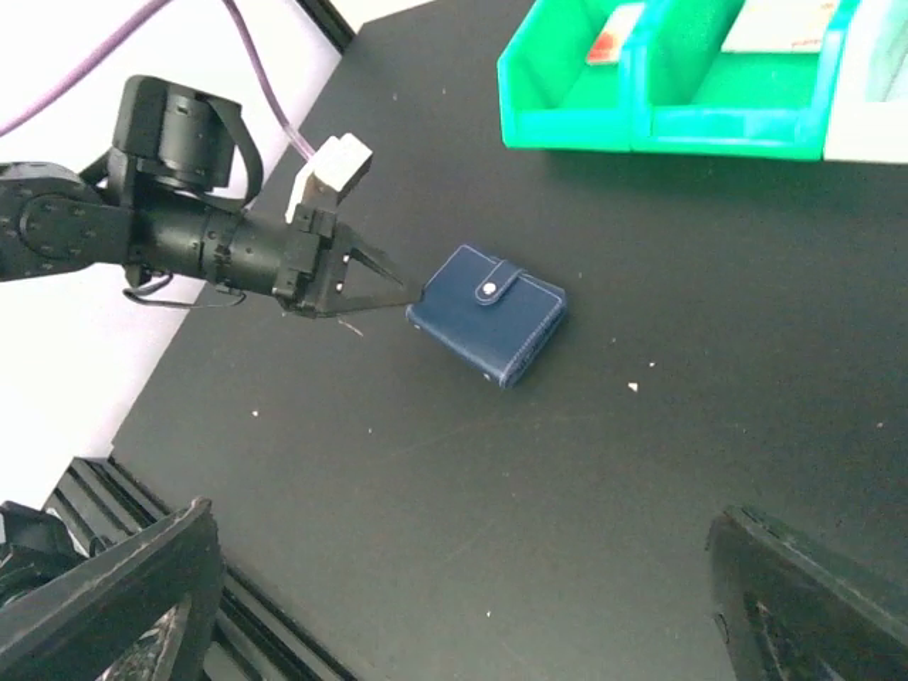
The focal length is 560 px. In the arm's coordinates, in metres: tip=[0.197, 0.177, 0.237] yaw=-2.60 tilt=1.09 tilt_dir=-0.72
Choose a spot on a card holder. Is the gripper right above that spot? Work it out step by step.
Card holder: pixel (484, 305)
Where the gripper would land: (710, 632)
Gap right in the image ≈ -0.101 m
Gap up in the image ≈ 0.212 m
Image right, in the arm's axes = (cos(yaw), sin(yaw)) = (cos(-2.60), sin(-2.60)) = (-0.857, -0.516)
Image up, in the arm's axes = (-sin(yaw), cos(yaw)) = (0.516, -0.857)
Move = gap right × image right + gap up × image up = -0.101 × (-0.857, -0.516) + 0.212 × (0.516, -0.857) = (0.196, -0.130) m
Target = tip + move = (0.197, 0.177) + (0.196, -0.130) = (0.393, 0.047) m
Distance to move = √(0.196² + (-0.130)²) = 0.235 m
Lined up (within 0.02 m)? 0.235 ≥ 0.02, so no
